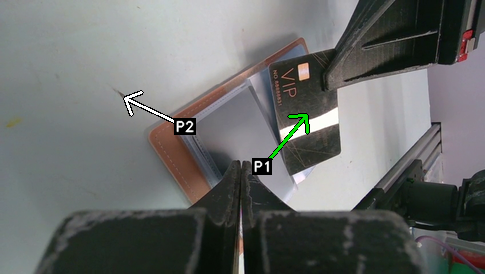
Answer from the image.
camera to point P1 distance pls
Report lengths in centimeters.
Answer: 18.2
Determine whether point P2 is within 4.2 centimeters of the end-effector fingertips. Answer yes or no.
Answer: no
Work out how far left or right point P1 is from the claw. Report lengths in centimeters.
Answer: right by 4.8
